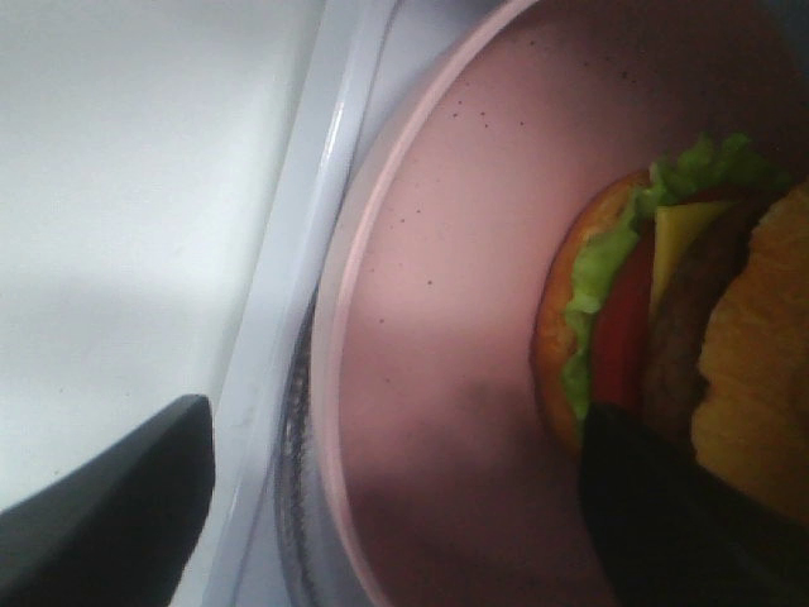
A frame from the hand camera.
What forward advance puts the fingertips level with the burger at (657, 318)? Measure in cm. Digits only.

3.8

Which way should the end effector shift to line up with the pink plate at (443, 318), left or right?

right

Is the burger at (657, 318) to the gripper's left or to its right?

right

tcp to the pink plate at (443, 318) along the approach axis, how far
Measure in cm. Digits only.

5.4

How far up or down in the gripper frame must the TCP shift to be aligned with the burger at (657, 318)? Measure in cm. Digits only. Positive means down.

-0.9

